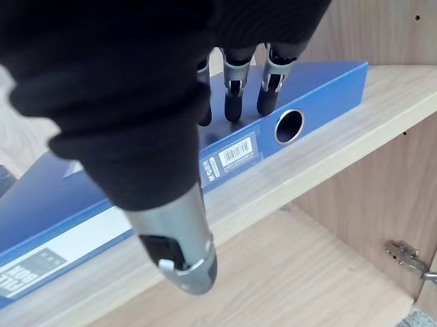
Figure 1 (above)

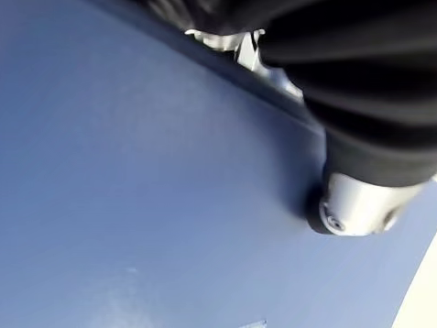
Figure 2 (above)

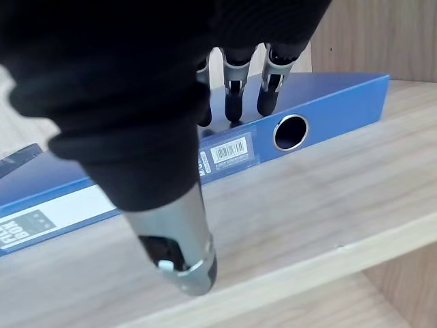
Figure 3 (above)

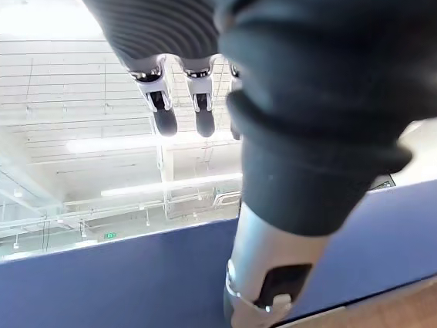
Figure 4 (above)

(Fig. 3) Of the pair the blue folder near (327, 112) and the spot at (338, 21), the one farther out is the spot at (338, 21).
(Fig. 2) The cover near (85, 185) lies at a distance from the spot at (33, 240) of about 1.7 centimetres.
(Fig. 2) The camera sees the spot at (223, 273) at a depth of 9.0 centimetres.
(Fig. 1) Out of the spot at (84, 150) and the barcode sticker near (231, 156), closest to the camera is the spot at (84, 150).
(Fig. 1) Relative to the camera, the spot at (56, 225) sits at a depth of 12.6 centimetres.
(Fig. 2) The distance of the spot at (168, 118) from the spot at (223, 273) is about 5.3 centimetres.
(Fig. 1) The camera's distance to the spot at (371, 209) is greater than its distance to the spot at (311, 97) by 17.0 centimetres.
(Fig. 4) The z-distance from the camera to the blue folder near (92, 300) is 10.3 centimetres.
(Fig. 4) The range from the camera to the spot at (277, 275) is 7.0 centimetres.
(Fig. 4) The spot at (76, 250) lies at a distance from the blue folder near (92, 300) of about 2.7 centimetres.
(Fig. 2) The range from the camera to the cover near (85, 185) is 6.4 centimetres.
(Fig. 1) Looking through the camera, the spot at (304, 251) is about 41.5 centimetres away.
